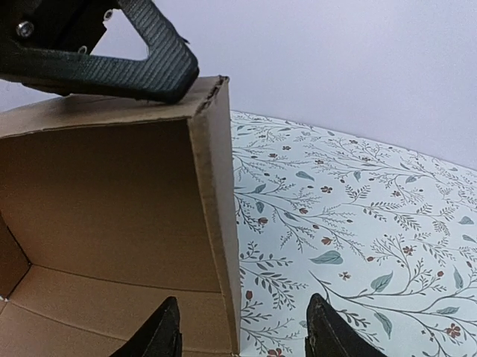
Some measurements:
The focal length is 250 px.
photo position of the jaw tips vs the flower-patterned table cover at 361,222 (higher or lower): Lower.
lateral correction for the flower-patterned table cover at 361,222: Right.
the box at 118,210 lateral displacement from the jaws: Left by 0.09 meters.
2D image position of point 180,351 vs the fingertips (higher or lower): Lower.
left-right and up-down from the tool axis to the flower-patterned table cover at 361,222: Right by 0.15 meters, then down by 0.08 meters.
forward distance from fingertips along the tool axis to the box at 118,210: 0.08 meters.
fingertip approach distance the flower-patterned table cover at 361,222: 0.17 meters.
